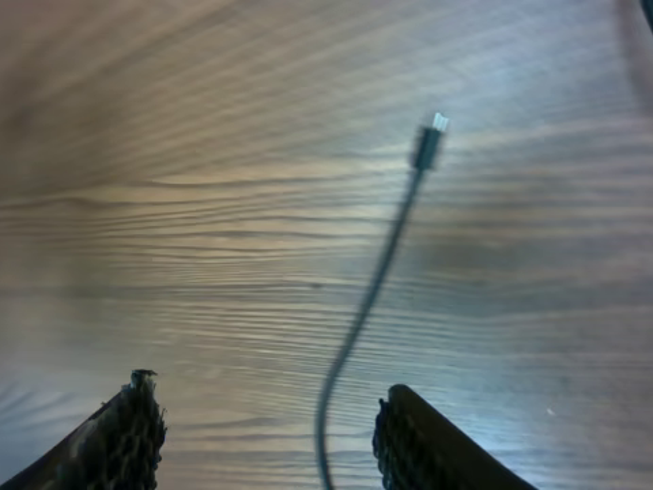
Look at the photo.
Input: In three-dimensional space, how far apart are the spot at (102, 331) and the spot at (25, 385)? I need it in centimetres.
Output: 12.7 centimetres.
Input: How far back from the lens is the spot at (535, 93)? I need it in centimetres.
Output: 21.3 centimetres.
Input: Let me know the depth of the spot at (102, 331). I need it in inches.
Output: 12.9 inches.
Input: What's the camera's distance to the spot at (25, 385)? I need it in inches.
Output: 14.8 inches.
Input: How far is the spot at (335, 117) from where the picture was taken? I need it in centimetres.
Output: 24.2 centimetres.
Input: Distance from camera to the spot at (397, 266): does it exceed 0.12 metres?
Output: Yes.
